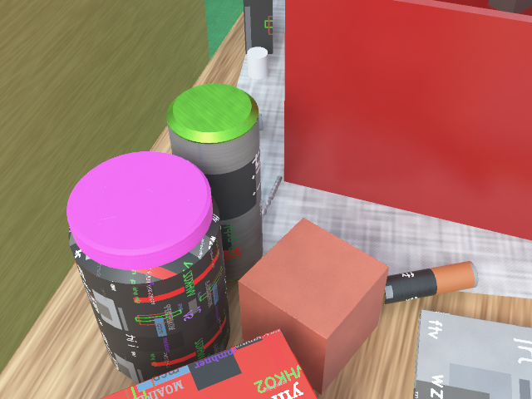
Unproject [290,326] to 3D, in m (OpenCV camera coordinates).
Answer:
(0.014, 0.071, 0.370)

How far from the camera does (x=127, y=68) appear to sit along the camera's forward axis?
121.2 cm

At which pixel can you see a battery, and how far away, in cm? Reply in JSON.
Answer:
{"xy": [430, 282], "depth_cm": 43.2}

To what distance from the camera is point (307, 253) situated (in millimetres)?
392

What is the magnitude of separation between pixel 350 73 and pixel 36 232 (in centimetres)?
75.0

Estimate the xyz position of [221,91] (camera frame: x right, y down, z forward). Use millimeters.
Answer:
(-26, -64, 385)

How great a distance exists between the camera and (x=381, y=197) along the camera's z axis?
49.8 centimetres

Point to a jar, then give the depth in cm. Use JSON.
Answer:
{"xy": [151, 261], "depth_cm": 31.5}

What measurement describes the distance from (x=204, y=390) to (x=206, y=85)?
176 mm

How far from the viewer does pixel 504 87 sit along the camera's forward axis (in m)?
0.399

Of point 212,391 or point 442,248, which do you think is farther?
point 442,248

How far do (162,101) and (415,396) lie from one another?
1.105 m

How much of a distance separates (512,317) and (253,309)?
0.576 ft

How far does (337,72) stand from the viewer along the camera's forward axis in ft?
1.420

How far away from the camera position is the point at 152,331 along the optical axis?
351 millimetres

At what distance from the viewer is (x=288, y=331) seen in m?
0.375

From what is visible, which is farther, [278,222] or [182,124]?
[278,222]

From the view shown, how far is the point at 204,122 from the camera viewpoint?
0.365 meters

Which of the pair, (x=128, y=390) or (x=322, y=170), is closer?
(x=128, y=390)
